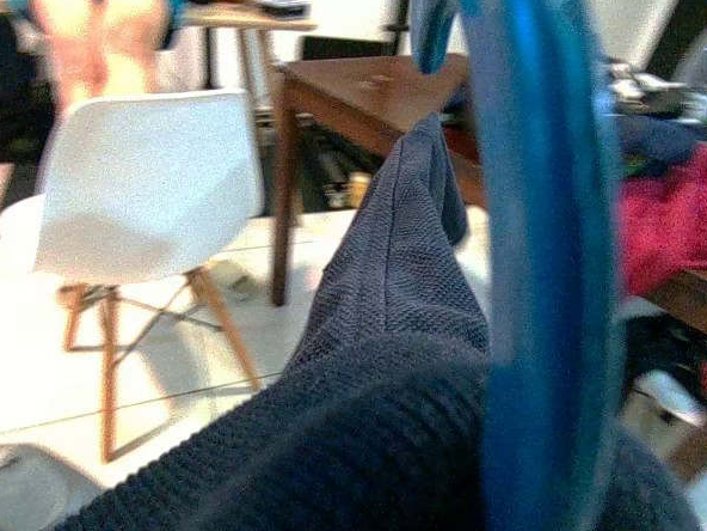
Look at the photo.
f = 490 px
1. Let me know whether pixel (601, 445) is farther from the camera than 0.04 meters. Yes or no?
Yes
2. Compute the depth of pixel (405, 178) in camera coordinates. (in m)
Approx. 0.120 meters
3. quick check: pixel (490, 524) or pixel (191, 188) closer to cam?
Pixel (490, 524)
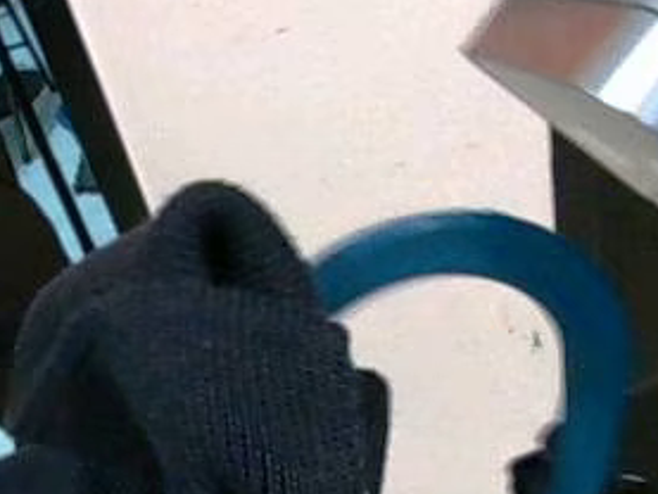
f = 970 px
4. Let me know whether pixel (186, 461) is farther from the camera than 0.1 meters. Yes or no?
No
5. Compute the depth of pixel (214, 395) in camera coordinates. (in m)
Approx. 0.081 meters
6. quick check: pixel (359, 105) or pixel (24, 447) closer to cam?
Pixel (24, 447)
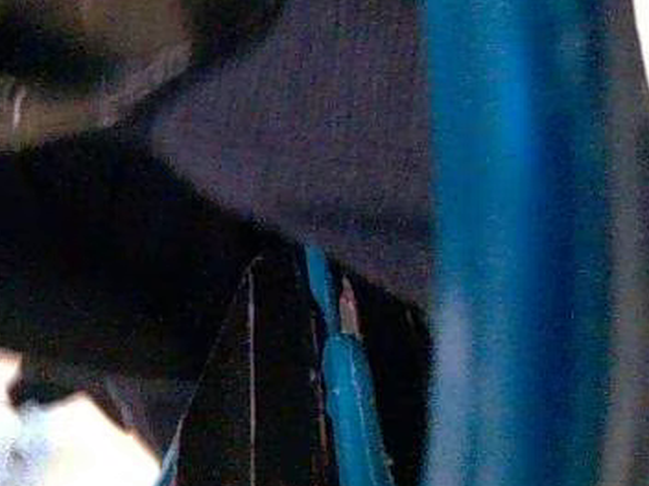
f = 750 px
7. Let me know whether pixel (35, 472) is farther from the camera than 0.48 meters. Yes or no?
Yes
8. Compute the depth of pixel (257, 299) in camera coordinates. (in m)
Approx. 0.084 meters
